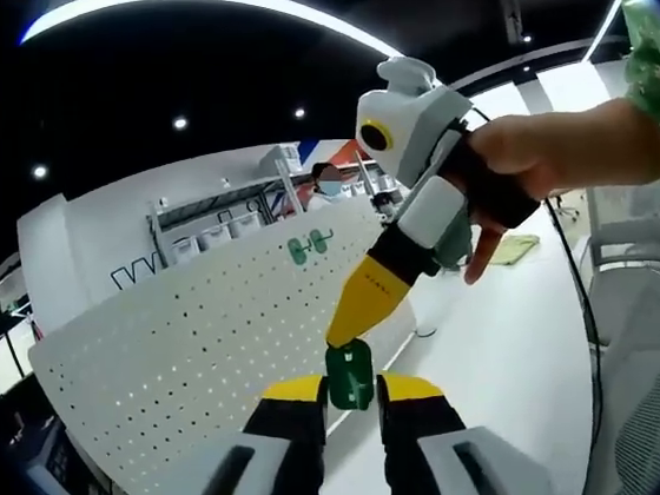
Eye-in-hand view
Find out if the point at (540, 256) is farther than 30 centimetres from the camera yes
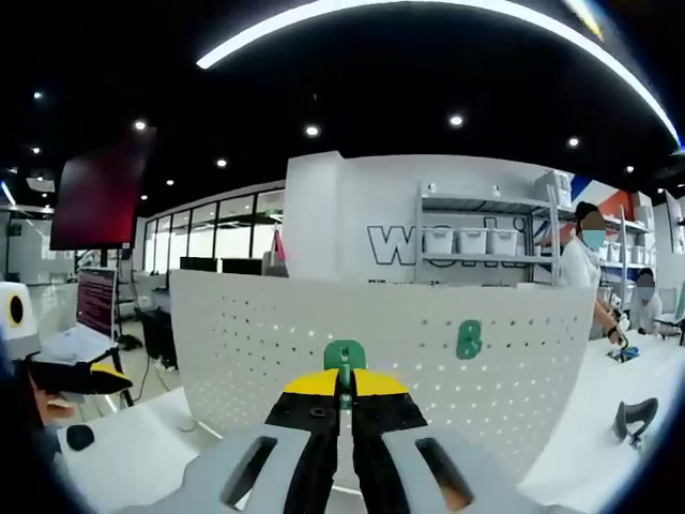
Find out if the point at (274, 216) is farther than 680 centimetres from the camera no
